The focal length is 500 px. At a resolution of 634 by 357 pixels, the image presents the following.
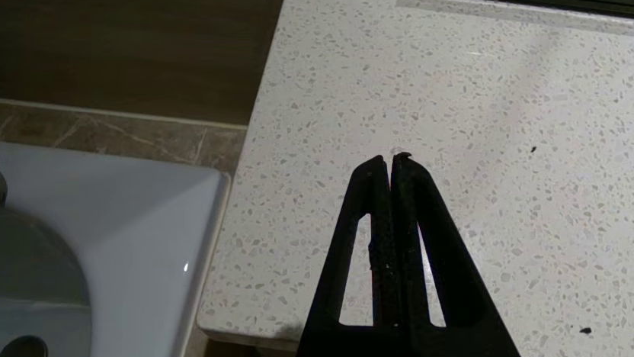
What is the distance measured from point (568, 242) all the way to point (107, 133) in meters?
0.564

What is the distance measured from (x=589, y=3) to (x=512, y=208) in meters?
0.194

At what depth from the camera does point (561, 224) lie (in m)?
0.289

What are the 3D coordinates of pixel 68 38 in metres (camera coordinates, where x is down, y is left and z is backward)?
(-0.150, 0.266, -0.545)

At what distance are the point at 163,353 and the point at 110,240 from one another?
14.3 centimetres

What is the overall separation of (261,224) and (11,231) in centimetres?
43.2

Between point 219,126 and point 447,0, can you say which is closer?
point 447,0

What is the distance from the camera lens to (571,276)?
27.2cm

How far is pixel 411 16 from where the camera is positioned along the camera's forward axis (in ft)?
1.248

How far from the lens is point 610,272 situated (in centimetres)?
27.2

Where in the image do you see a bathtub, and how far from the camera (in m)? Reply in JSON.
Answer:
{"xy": [13, 283], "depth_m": 0.618}

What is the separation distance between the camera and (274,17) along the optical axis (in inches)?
18.85

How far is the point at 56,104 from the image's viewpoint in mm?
661

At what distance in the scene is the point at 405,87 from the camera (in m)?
0.346

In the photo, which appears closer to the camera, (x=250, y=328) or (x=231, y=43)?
(x=250, y=328)

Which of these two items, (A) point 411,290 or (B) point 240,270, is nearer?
(A) point 411,290

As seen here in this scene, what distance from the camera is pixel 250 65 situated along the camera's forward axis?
1.779 feet

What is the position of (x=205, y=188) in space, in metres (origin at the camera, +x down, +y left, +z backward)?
(0.011, 0.127, -0.570)
